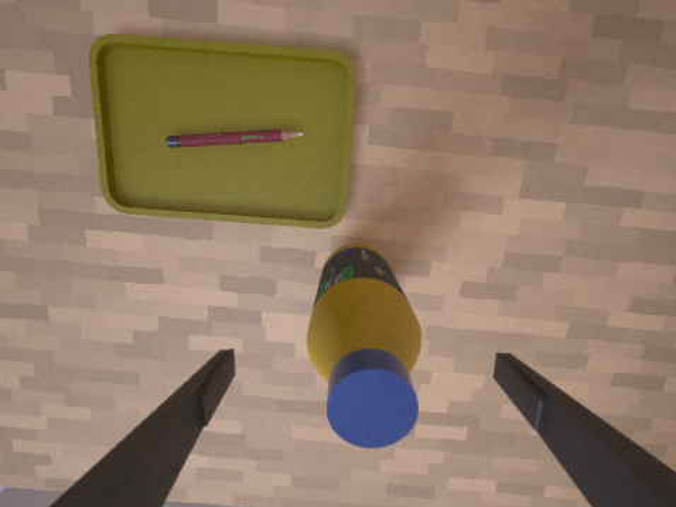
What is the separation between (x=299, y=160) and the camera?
0.231 m

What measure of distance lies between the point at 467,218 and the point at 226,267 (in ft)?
0.609

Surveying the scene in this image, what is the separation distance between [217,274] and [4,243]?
0.164 meters

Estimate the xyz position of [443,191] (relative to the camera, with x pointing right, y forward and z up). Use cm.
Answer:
(7.6, 23.7, 4.5)

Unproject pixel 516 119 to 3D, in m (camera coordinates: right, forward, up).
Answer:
(0.123, 0.225, 0.093)

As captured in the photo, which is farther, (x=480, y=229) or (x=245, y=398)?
(x=245, y=398)

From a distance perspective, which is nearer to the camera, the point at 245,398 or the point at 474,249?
the point at 474,249

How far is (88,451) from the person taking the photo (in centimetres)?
29.2

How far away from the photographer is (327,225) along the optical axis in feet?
0.763

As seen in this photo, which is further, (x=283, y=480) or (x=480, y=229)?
(x=283, y=480)

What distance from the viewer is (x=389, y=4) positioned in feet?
0.695

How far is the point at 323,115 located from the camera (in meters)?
0.224

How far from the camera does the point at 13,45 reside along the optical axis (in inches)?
8.70

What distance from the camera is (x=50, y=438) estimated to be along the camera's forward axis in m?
0.289

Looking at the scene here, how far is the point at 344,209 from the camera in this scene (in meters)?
0.230

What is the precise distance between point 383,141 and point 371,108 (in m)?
0.024

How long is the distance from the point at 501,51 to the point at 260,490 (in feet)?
1.329
